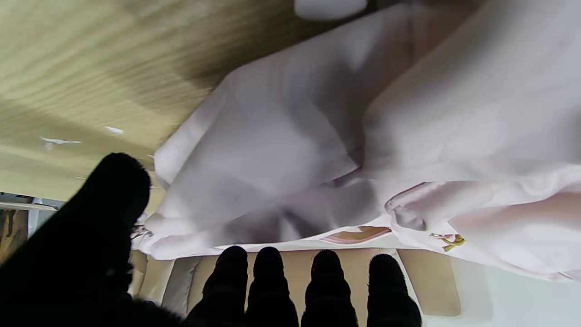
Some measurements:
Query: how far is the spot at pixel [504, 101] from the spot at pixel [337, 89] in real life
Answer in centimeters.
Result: Around 5.4 cm.
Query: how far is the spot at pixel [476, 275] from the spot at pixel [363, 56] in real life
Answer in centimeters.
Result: Around 54.5 cm.
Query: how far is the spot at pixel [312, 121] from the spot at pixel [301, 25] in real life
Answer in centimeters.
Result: Around 3.5 cm.
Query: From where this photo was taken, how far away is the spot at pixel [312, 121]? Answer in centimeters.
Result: Its depth is about 10.3 cm.
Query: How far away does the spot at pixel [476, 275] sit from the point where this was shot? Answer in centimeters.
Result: Close to 44.8 cm.
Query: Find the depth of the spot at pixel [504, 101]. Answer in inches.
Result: That's 3.2 in.
